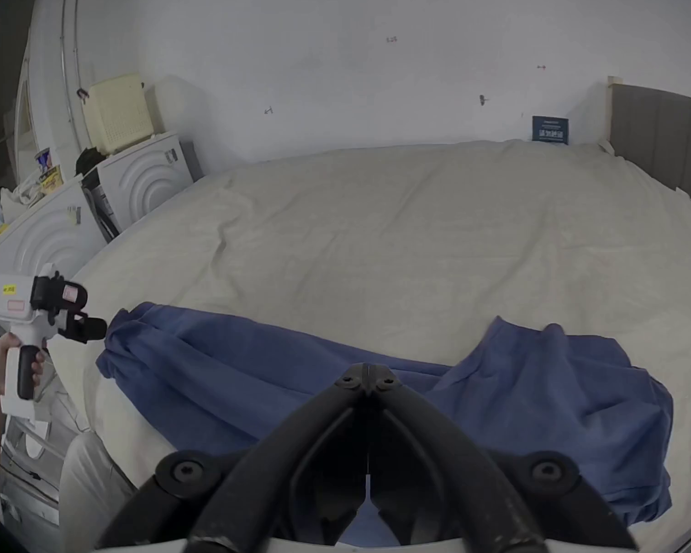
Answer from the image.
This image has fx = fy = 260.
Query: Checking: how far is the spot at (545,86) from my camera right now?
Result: 620mm.
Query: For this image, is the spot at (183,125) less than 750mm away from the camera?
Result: Nope.
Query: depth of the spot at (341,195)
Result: 563mm.
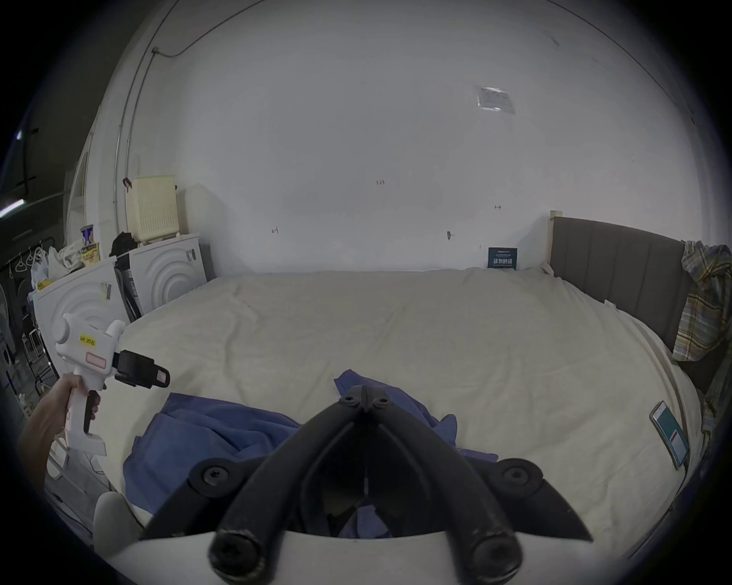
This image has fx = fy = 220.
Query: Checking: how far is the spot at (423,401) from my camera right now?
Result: 308mm.
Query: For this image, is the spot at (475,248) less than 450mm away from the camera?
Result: Nope.
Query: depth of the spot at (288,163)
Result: 1037mm.
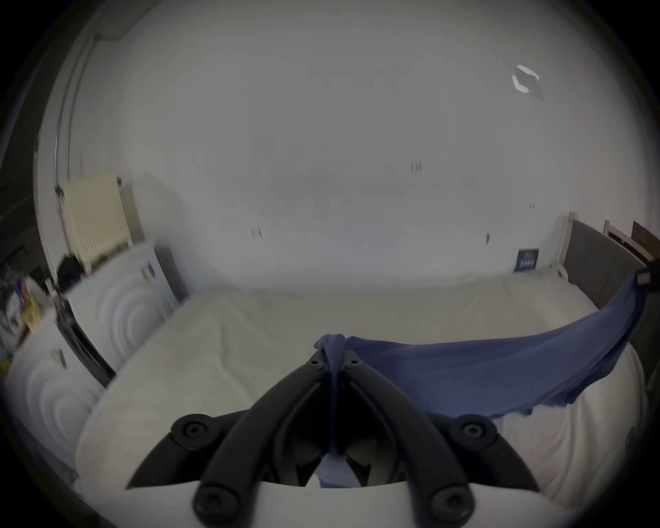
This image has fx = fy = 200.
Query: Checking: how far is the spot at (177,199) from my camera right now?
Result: 745mm.
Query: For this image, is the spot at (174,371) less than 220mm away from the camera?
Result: Nope.
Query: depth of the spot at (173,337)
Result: 551mm.
